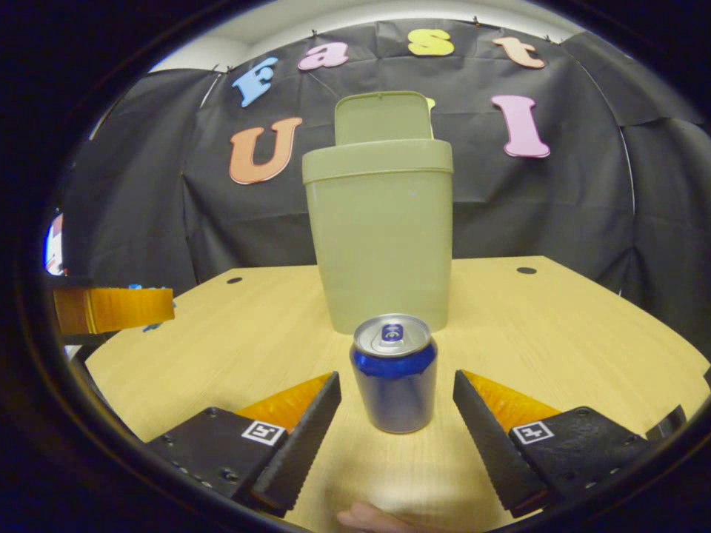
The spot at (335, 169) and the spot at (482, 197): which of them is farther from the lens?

spot at (482, 197)

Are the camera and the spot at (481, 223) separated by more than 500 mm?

yes

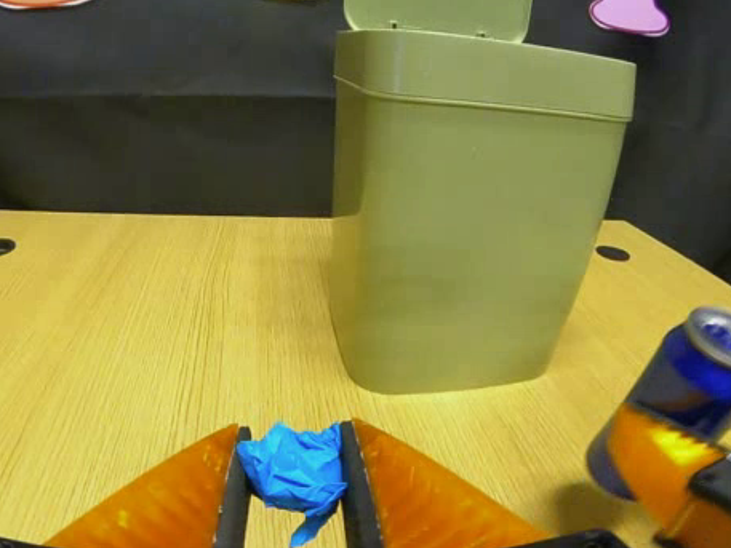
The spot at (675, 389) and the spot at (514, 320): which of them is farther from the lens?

spot at (514, 320)

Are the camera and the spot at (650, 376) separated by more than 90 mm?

yes

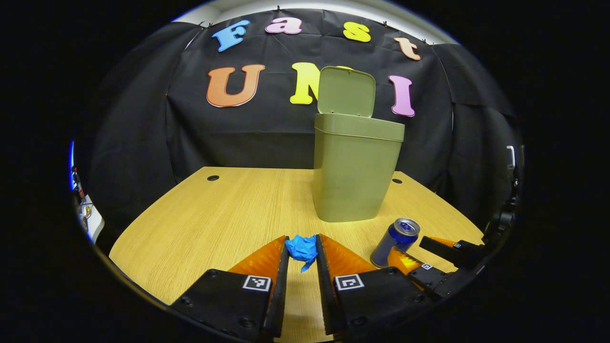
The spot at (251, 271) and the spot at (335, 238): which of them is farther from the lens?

spot at (335, 238)

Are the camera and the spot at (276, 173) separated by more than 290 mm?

yes

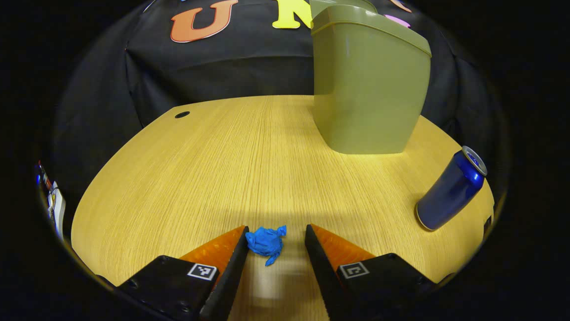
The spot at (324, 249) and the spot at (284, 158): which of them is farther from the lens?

spot at (284, 158)

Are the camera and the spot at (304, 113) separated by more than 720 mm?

no

